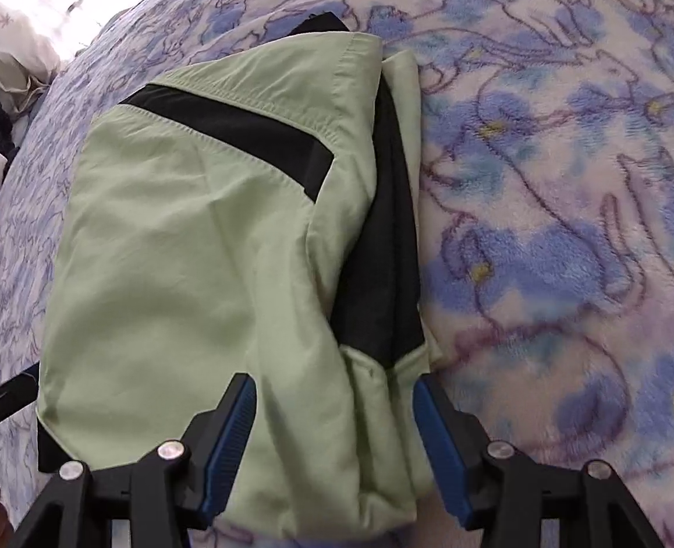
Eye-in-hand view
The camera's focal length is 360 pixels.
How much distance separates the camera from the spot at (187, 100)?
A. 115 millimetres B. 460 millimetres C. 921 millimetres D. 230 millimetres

D.

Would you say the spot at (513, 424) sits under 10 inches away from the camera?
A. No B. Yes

B.

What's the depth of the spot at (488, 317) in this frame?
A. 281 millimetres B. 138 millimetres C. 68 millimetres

B.

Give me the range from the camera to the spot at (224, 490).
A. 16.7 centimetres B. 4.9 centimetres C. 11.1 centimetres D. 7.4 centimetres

D.

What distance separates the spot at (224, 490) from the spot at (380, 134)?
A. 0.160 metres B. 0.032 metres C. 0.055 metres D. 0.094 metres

A.

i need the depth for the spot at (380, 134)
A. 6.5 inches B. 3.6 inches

A.

